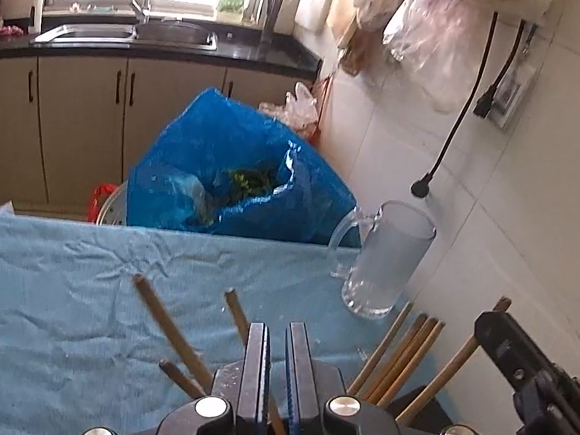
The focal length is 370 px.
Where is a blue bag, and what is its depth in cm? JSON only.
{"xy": [179, 187], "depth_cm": 71.8}
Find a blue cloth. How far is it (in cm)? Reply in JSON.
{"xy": [32, 341], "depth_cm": 33.5}
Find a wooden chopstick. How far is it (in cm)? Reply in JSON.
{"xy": [362, 377], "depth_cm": 25.3}
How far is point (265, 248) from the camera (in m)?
0.56
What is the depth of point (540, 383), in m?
0.12
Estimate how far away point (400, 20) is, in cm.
52.2
